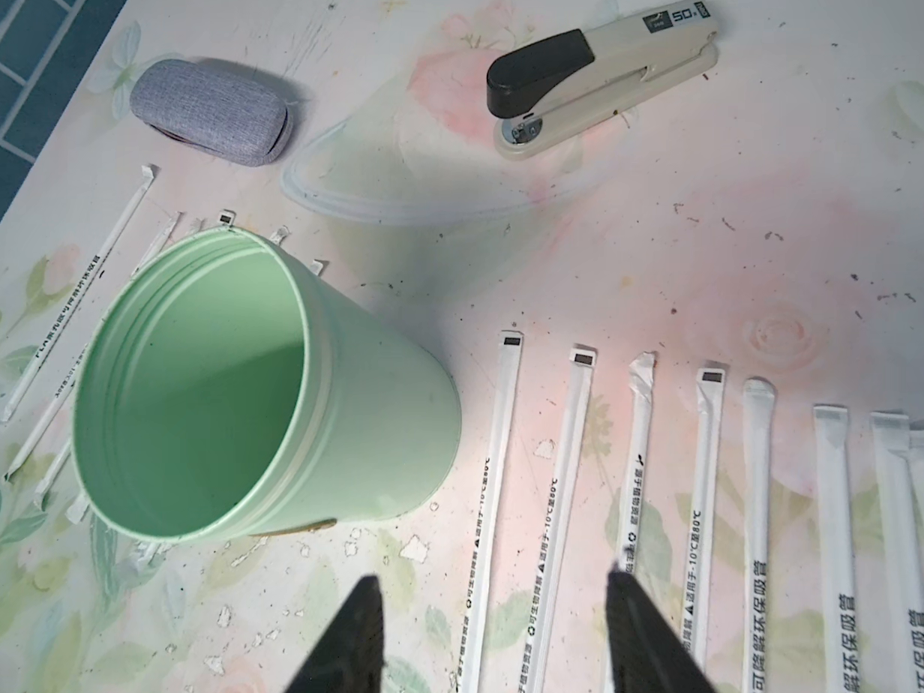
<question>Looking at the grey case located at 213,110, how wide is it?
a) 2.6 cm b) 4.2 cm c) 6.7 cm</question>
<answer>c</answer>
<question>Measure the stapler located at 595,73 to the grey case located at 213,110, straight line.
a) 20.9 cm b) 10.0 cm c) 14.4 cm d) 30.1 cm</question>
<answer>d</answer>
